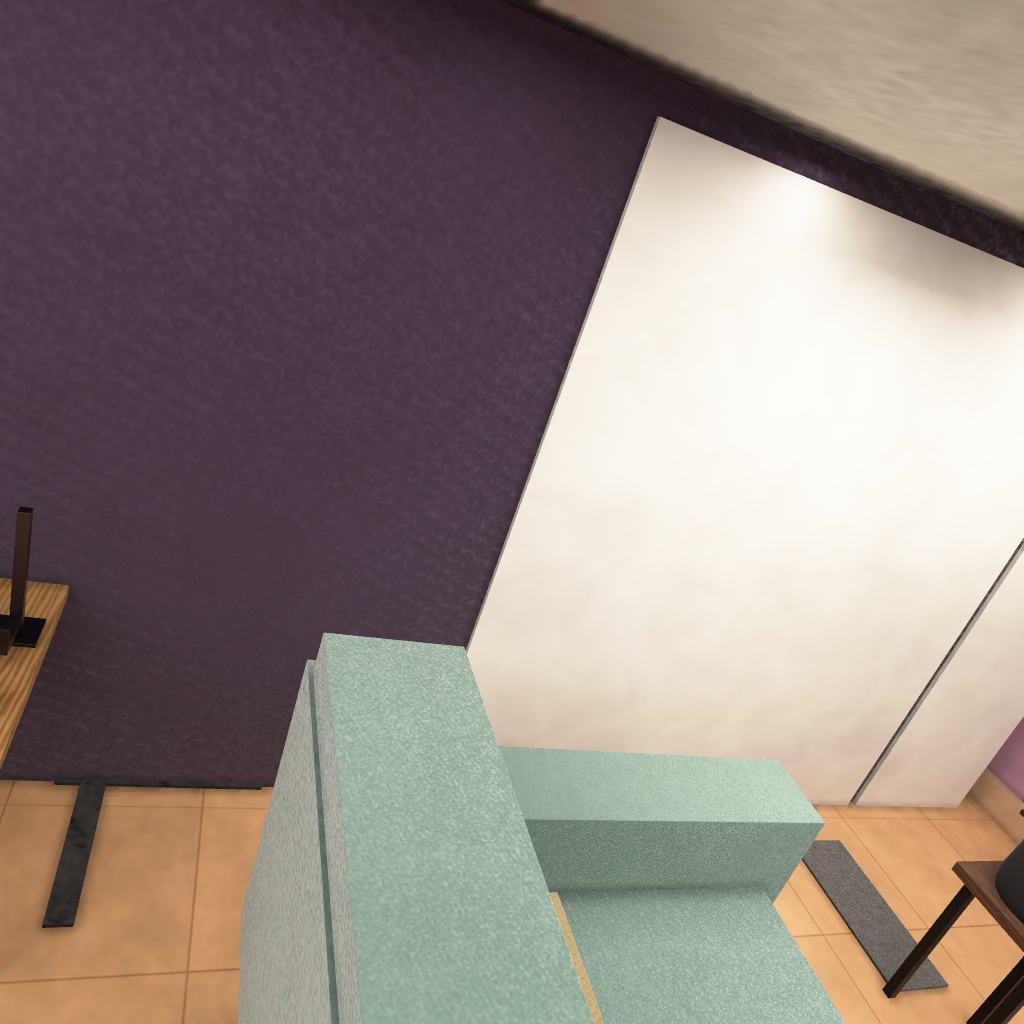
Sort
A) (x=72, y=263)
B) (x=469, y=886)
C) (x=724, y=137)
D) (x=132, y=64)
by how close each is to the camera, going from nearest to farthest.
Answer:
1. (x=469, y=886)
2. (x=132, y=64)
3. (x=72, y=263)
4. (x=724, y=137)

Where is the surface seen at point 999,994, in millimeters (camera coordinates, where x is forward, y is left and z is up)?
(2869, -1803, -1784)

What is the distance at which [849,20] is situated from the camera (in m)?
1.263

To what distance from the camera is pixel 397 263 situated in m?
2.142

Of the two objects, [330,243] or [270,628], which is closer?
[330,243]

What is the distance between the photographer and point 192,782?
279.5cm

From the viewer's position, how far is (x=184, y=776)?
9.121ft

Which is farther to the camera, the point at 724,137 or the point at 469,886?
the point at 724,137

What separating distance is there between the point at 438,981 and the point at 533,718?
212.1 centimetres

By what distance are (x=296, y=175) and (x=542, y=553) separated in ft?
4.613

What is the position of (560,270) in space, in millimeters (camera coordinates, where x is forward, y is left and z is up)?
(2274, -142, 708)

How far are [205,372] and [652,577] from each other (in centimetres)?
168.8

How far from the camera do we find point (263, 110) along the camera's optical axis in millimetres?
1890

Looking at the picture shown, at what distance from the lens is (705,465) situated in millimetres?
2721

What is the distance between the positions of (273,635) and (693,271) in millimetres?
1790

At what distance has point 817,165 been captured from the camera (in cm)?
233.2

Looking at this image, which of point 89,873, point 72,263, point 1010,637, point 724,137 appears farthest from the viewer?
point 1010,637

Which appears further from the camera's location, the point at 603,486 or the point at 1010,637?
the point at 1010,637

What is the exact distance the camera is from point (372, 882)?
1.075 metres

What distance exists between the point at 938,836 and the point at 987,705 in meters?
0.729

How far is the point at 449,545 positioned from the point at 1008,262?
2143 millimetres

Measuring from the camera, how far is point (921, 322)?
2679 millimetres

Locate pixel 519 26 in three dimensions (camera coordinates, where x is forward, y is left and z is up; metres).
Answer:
(1.951, -0.019, 1.221)
